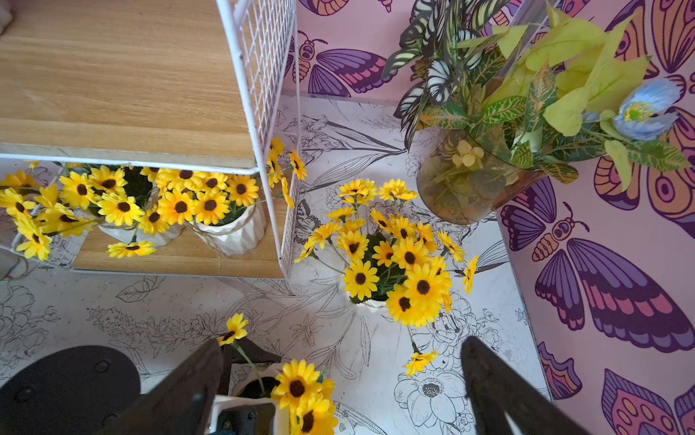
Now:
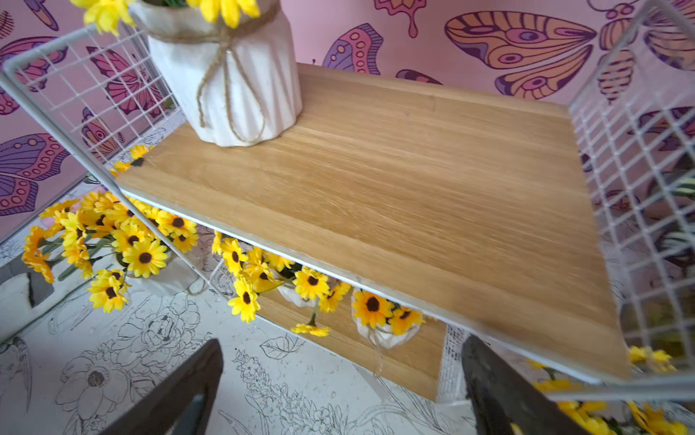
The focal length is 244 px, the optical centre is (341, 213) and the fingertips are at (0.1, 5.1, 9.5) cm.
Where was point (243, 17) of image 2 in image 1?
out of view
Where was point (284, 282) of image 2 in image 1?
[97, 219]
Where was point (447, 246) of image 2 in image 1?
[148, 111]
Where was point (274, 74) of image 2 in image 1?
out of view
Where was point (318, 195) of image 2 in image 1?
[24, 94]
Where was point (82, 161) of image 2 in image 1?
out of view
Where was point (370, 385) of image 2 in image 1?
[233, 287]
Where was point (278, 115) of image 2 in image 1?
out of view
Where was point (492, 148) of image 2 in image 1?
[211, 35]
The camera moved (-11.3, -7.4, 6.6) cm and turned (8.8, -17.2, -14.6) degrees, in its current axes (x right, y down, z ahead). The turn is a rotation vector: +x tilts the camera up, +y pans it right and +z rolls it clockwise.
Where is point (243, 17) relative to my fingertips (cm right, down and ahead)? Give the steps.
Match in image 1: out of view, so can't triangulate
Depth by eye ~ 13.5 cm
Right of the camera ~ -5.4 cm
Down from the camera ~ -10.1 cm
From the fingertips = (right, down, depth) - fingertips = (-5.4, -10.1, 13.5) - (0.1, 5.1, 9.5) = (-5.5, -15.2, 4.0) cm
Between the fingers? no
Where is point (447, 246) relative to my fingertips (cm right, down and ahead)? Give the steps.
Match in image 1: (148, 111)
Lens distortion: small
Without the rotation = (148, 111) rotated by (-8.8, 17.2, 14.6) degrees = (273, 136)
Disparity in x = 273 - 447 = -174 px
Pixels from centre = 273 - 341 = -68 px
Depth = (focal length * move right - pixels from centre * move ahead) / disparity = (244 * (-11.3) - (-68) * 6.6) / (-174) = (-2757.2 - (-448.8)) / (-174) = -2308.4 / (-174) = 13.3 cm
Right of the camera = (x - centre x) * depth / focal length = (447 - 341) * 13.3 / 244 = 5.8 cm
Down from the camera = (y - centre y) * depth / focal length = (246 - 213) * 13.3 / 244 = 1.8 cm
From the fingertips = (right, down, depth) - fingertips = (5.8, 1.8, 13.3) - (0.1, 5.1, 9.5) = (5.7, -3.3, 3.8) cm
Between the fingers? no
